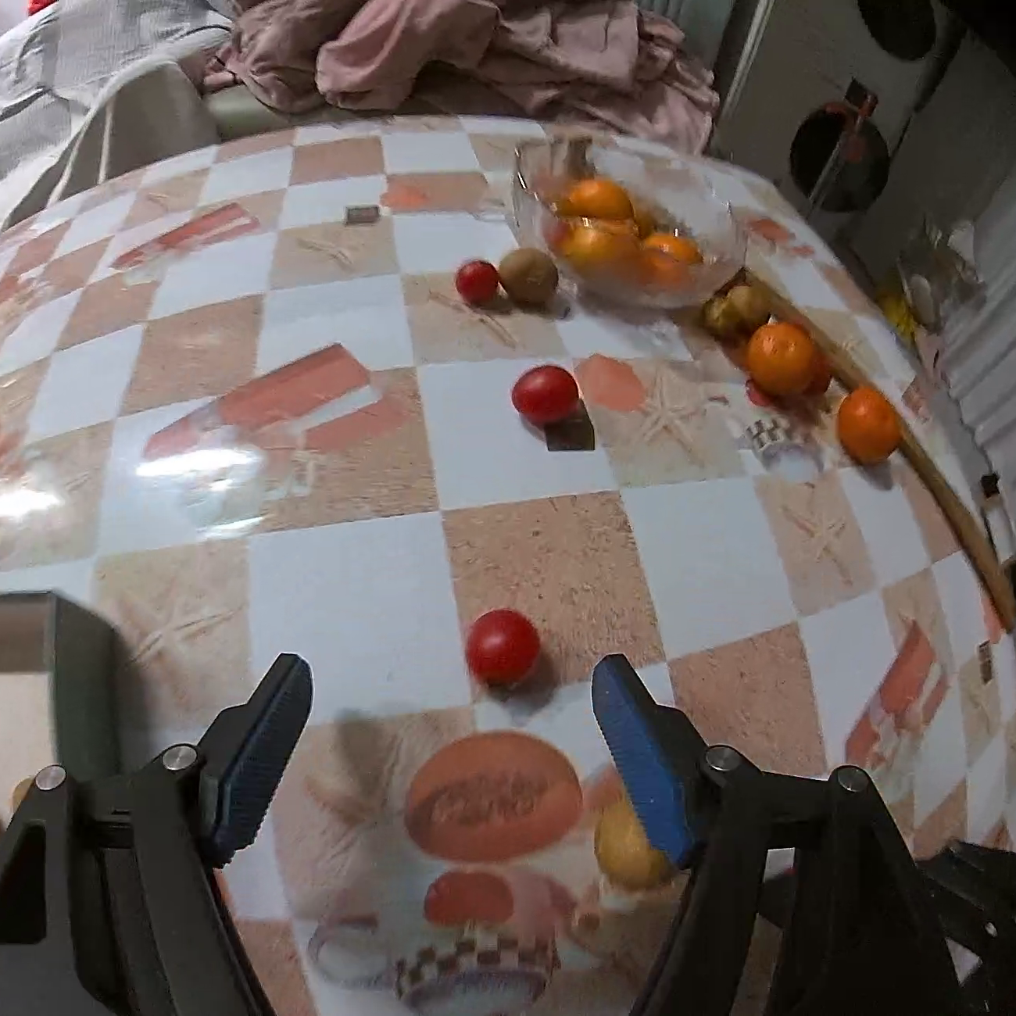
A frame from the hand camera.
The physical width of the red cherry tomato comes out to 0.8 in.
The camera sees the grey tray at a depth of 4.0 in.
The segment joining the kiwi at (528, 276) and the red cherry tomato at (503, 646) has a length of 6.2 in.
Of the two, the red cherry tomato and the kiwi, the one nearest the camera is the red cherry tomato.
